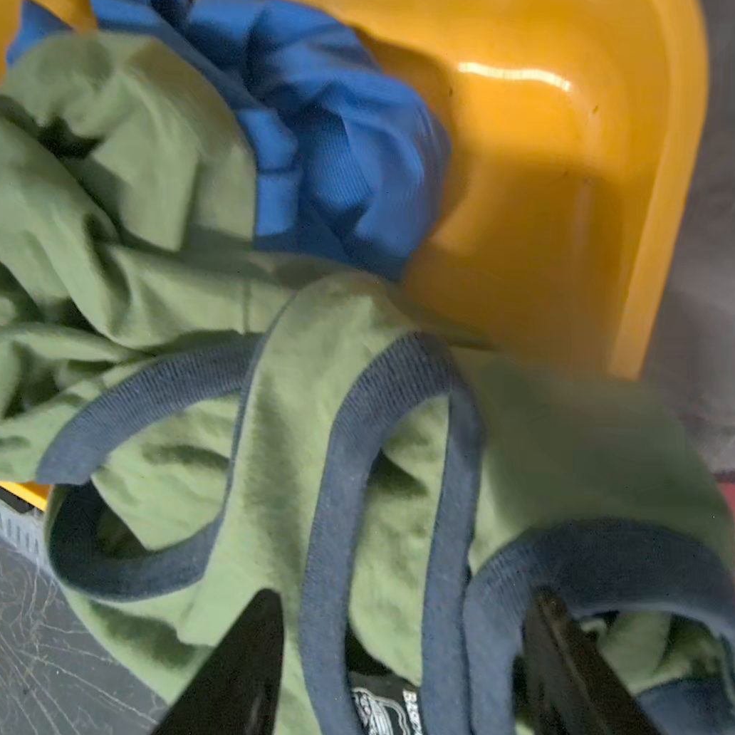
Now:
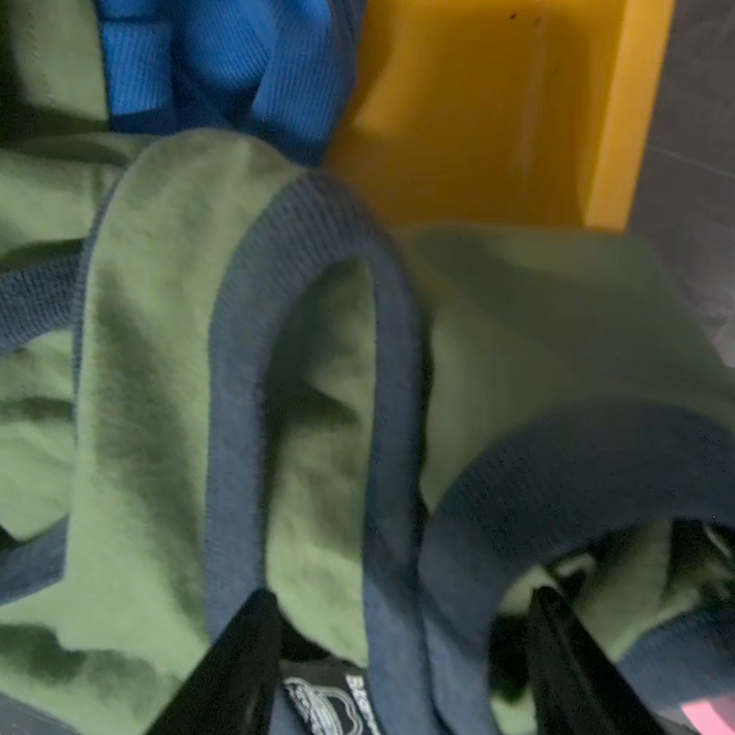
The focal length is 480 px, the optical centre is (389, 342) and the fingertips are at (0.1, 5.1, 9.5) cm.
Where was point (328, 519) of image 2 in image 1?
[400, 567]
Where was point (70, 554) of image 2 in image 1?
[208, 570]
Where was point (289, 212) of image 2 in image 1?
[402, 361]
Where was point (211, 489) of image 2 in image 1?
[315, 533]
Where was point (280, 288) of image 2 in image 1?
[393, 412]
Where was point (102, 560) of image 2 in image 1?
[235, 578]
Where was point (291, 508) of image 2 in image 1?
[373, 554]
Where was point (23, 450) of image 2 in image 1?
[172, 484]
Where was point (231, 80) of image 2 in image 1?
[341, 205]
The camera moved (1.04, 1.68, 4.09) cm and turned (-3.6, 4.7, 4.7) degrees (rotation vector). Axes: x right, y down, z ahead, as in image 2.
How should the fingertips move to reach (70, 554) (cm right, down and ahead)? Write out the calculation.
In image 1: (208, 570)
Lens distortion: small
With the camera's turn undone = (208, 570) rotated by (3.6, -4.7, -4.7) degrees = (186, 556)
Shift in x = 186 - 70 = 116 px
Pixels from centre = 186 - 389 = -203 px
Depth = (focal length * move right - pixels from centre * move ahead) / shift = (480 * 1.04 - (-203) * 4.09) / 116 = (499.2 - (-830.27)) / 116 = 1329.47 / 116 = 11.5 cm
Right of the camera ≈ -7.7 cm
Down from the camera ≈ 4.8 cm
Offset = (right, down, depth) - fingertips = (-7.7, 4.8, 11.5) - (0.1, 5.1, 9.5) = (-7.8, -0.3, 2.0) cm
Would the fingertips close on that exact spot? no
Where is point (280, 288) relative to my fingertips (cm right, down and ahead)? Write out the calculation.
In image 1: (393, 412)
Lens distortion: small, but non-square pixels can throw off triangulation
Depth by eye ≈ 8.3 cm
Right of the camera = (x - centre x) * depth / focal length = (280 - 389) * 8.3 / 480 = -1.9 cm
Down from the camera = (y - centre y) * depth / focal length = (288 - 342) * 8.3 / 480 = -0.9 cm
Offset = (right, down, depth) - fingertips = (-1.9, -0.9, 8.3) - (0.1, 5.1, 9.5) = (-2.0, -6.0, -1.2) cm
Would the fingertips close on that exact spot? no
